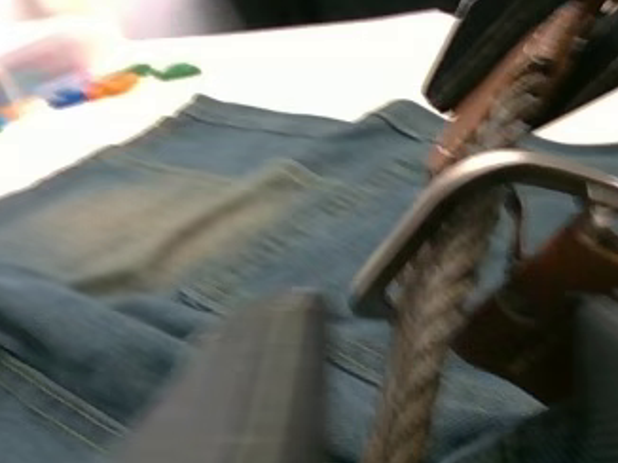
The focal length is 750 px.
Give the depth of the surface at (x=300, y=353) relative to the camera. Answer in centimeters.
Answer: Maybe 7.8 centimeters.
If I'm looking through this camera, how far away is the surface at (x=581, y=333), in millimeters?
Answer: Estimated at 96 millimeters.
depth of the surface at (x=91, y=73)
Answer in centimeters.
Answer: Roughly 73.9 centimeters.
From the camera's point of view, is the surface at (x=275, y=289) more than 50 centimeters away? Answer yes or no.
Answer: No
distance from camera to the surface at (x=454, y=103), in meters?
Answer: Approximately 0.126 meters.
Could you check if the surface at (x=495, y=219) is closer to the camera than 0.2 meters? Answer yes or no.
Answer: Yes
